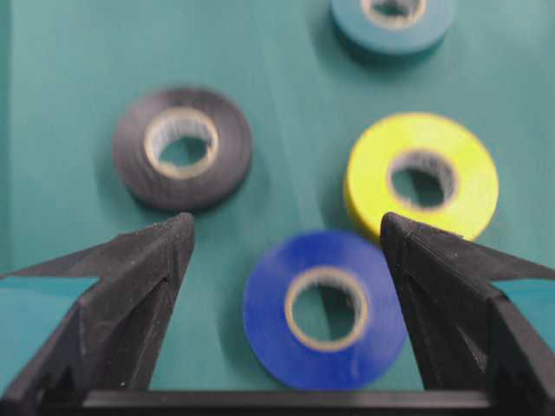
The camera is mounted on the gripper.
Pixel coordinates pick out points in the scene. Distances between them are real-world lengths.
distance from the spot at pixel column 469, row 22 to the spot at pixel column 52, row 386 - 32.1 cm
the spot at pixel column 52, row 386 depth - 9.1 cm
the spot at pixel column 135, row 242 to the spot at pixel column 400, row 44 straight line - 22.3 cm
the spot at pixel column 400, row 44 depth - 30.4 cm
